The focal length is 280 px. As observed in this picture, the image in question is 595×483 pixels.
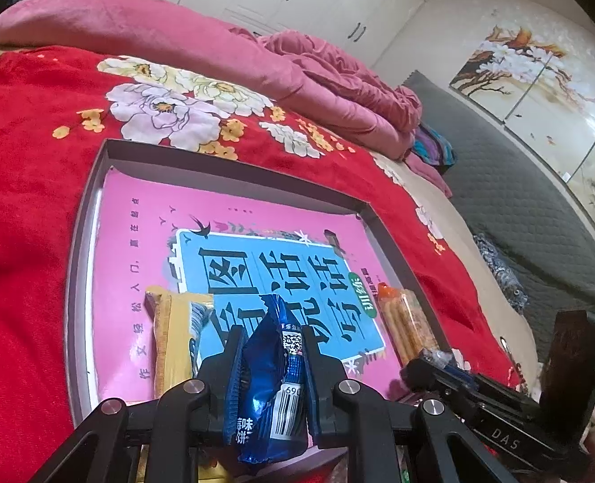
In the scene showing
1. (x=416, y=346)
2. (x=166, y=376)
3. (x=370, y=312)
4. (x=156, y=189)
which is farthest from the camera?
(x=370, y=312)

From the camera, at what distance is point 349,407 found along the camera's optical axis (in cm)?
6.9

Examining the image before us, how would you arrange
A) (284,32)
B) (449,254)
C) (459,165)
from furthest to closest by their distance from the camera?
(459,165) → (284,32) → (449,254)

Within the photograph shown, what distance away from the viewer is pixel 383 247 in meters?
0.33

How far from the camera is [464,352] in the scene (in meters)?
0.30

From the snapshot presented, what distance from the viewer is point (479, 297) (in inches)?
21.64

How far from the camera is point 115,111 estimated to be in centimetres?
21.9

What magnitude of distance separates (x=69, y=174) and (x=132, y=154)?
0.05 metres

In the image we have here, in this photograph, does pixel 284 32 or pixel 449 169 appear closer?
pixel 284 32

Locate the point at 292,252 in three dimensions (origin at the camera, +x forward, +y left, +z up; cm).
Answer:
(24.0, 0.4, -1.0)

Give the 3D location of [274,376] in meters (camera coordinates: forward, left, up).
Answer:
(0.093, 0.008, -0.050)

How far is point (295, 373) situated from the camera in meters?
0.09

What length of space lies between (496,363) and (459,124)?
5.642ft

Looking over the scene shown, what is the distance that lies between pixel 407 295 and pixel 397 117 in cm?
87.7

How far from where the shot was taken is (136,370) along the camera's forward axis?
0.11 meters

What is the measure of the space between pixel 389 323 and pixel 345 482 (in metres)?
0.17

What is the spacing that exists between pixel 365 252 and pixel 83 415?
0.980 feet

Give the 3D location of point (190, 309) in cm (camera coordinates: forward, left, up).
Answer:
(12.5, 5.2, -3.3)

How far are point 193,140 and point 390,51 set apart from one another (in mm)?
2988

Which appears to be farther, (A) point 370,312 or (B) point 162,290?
(A) point 370,312

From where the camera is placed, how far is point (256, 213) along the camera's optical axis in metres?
0.25

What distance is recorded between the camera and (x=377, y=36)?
2.21 m
